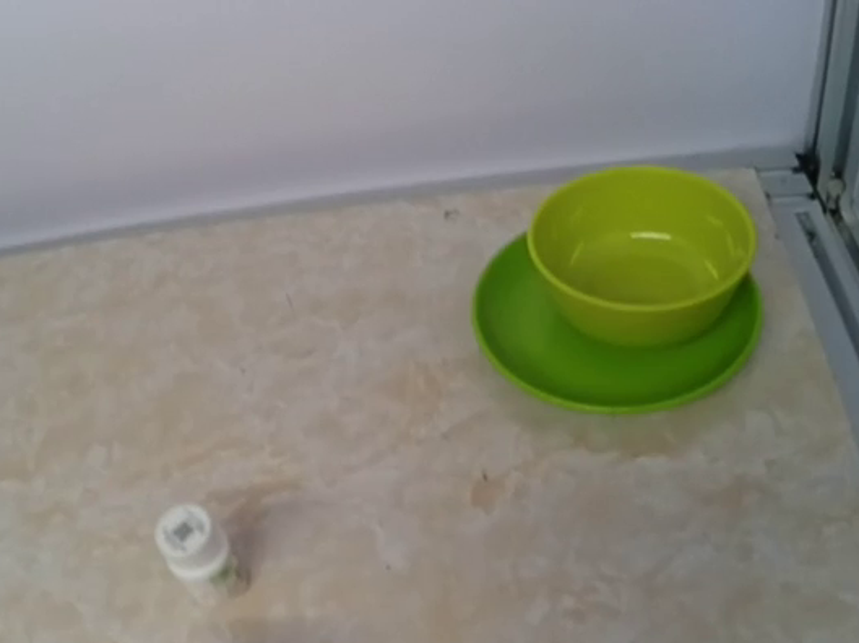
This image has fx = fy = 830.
Would someone be mistaken to describe the lime-green bowl at pixel (642, 250) as bigger than the small white bottle at pixel (190, 541)?
no

If you stood where the camera is, facing the same way, which way, right or left, would you turn your head to look straight at the small white bottle at pixel (190, 541)?
left

Splitting the image down the middle, would the left piece hold less or more of the lime-green bowl at pixel (642, 250) than the right piece?
less

Centered and lined up on top of the small white bottle at pixel (190, 541), would the lime-green bowl at pixel (642, 250) extend past both ends of it?
yes

